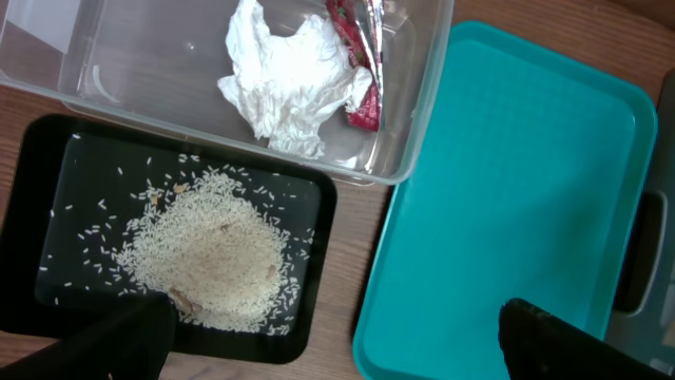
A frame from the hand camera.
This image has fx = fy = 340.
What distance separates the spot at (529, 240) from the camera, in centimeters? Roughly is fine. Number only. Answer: 41
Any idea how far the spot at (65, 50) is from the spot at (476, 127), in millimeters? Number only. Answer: 411
